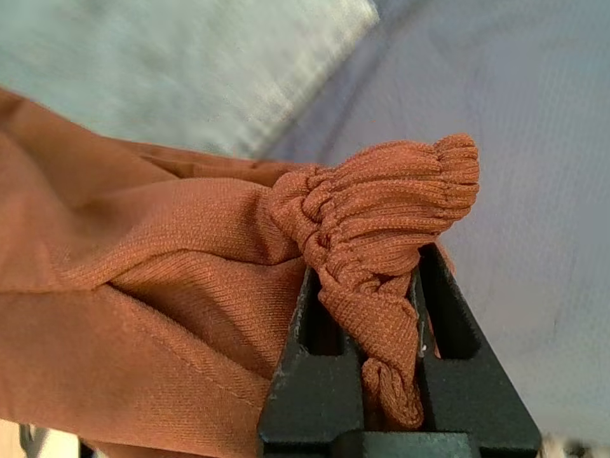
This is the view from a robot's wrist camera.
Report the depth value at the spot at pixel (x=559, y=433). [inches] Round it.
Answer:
Close to 12 in.
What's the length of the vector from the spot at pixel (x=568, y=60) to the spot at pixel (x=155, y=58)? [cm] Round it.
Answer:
Close to 35 cm.
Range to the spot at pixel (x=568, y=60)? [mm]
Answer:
About 328 mm from the camera.
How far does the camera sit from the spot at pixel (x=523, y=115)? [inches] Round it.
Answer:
Maybe 13 in.
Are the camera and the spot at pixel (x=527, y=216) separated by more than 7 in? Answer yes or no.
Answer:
yes
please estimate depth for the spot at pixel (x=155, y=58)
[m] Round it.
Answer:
I'd say 0.35 m.
